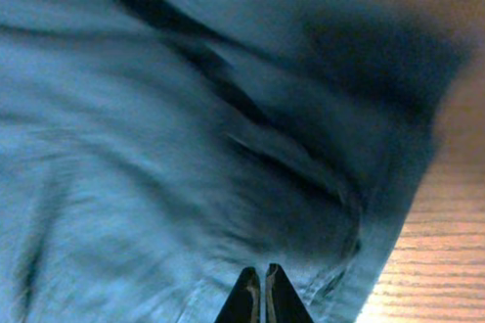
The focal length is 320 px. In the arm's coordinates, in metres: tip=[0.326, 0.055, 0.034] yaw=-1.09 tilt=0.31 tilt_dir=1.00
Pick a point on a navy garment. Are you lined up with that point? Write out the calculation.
Navy garment: at (188, 147)
Where the gripper would land: (276, 237)
Gap right in the picture ≈ -0.040 m
Gap up in the picture ≈ 0.039 m
Picture right, in the arm's axes = (cos(yaw), sin(yaw)) = (cos(-1.09), sin(-1.09)) = (0.462, -0.887)
Picture up, in the arm's axes = (-sin(yaw), cos(yaw)) = (0.887, 0.462)
Move = gap right × picture right + gap up × picture up = -0.040 × (0.462, -0.887) + 0.039 × (0.887, 0.462) = (0.016, 0.053) m
Target = tip + move = (0.326, 0.055) + (0.016, 0.053) = (0.342, 0.108) m
Distance to move = √(0.016² + 0.053²) = 0.055 m
Lined up (within 0.02 m)? 0.055 ≥ 0.02, so no
